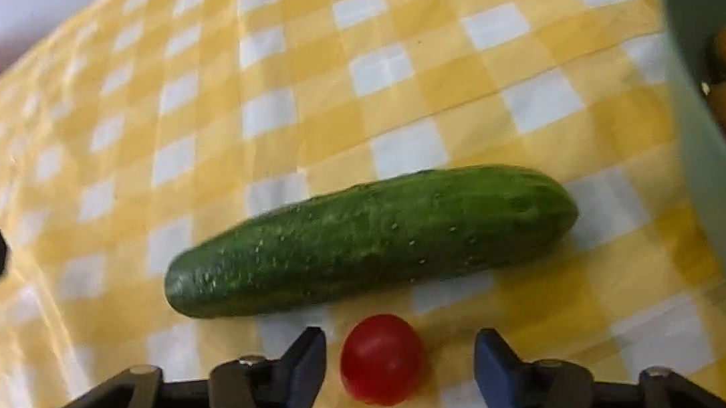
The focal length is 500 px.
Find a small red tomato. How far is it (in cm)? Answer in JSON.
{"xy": [382, 358], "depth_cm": 15.1}
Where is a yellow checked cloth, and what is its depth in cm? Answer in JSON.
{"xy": [339, 24], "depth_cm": 26.4}
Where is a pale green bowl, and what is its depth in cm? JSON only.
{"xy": [708, 144], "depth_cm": 9.5}
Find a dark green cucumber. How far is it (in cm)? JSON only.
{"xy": [370, 239], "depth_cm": 15.8}
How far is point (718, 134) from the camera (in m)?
0.09
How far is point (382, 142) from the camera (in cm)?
21.6
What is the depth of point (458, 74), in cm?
22.3
